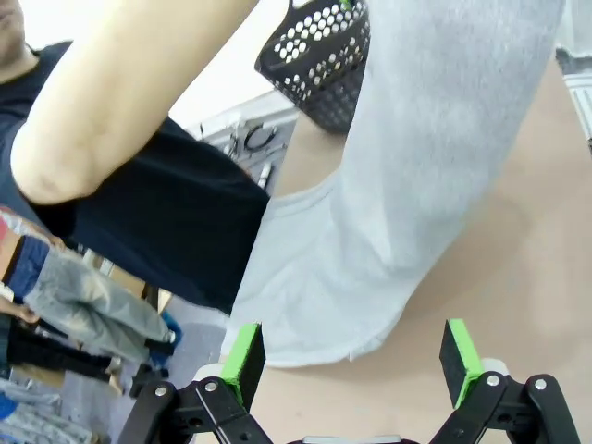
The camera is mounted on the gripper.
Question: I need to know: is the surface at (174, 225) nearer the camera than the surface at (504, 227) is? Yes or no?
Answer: no

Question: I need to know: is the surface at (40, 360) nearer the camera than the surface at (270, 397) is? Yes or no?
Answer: no

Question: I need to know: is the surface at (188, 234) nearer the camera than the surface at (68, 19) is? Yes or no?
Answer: yes

